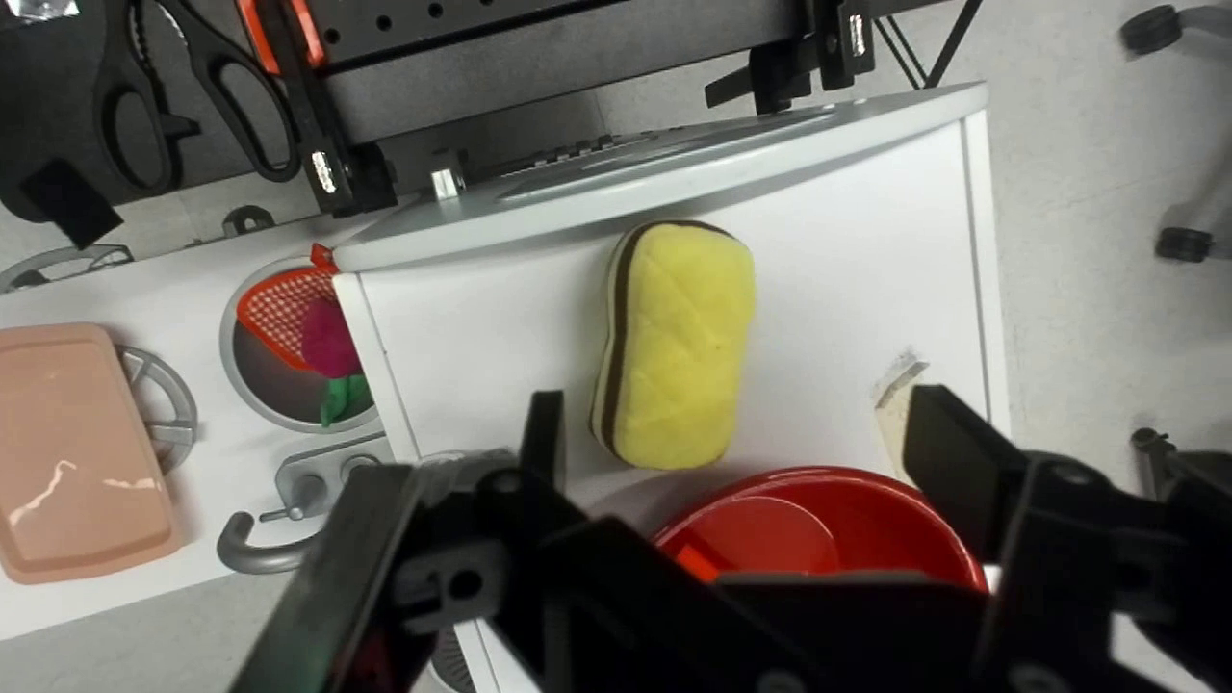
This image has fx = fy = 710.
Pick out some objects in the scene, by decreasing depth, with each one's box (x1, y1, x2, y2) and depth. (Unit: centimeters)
- red mesh strainer: [237, 267, 337, 371], 63.3 cm
- black scissors: [93, 0, 300, 194], 34.0 cm
- red bowl: [653, 467, 987, 592], 30.3 cm
- yellow plush sponge: [591, 221, 755, 470], 23.2 cm

